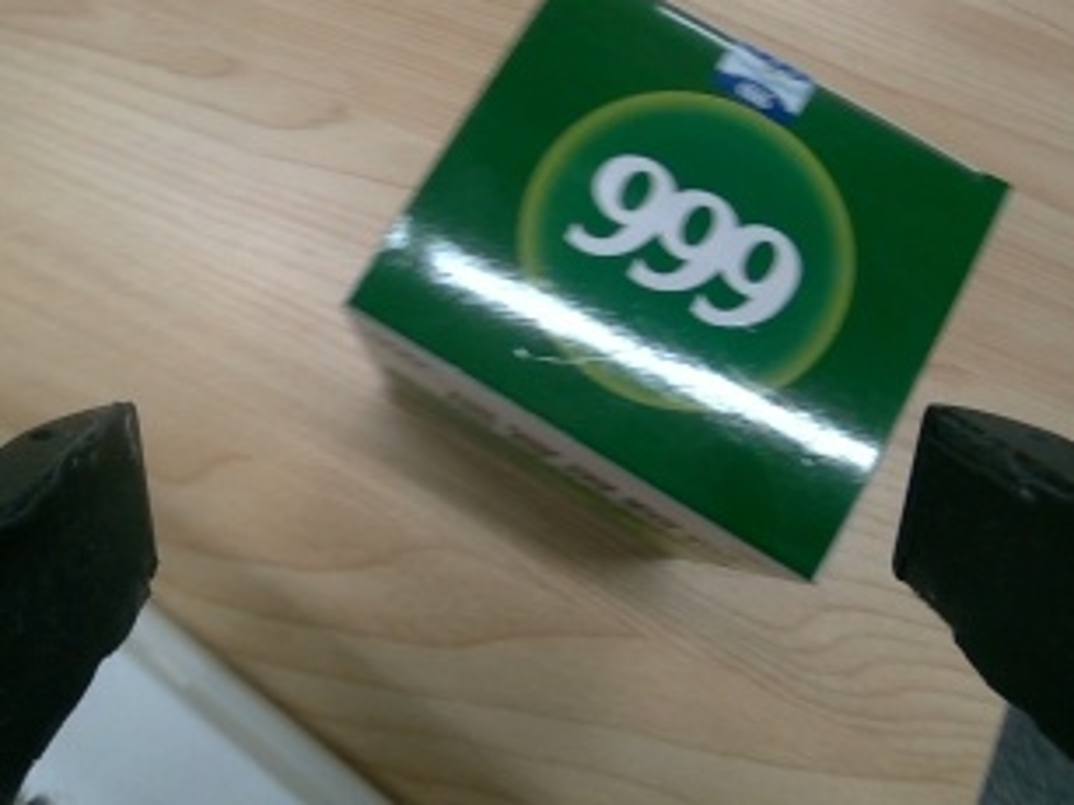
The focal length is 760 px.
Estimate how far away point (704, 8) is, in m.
0.214
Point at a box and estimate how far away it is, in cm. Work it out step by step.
Location: (683, 348)
Opposite edges: (441, 154), (903, 403)
Size in pixels = √((903 - 441)² + (403 - 154)²) = 525 px
Actual size ≈ 8.4 cm
Distance = focal length × actual size / size in pixels = 760 × 8.4 / 525 = 12.2 cm
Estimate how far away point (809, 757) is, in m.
0.183
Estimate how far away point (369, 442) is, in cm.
19.5
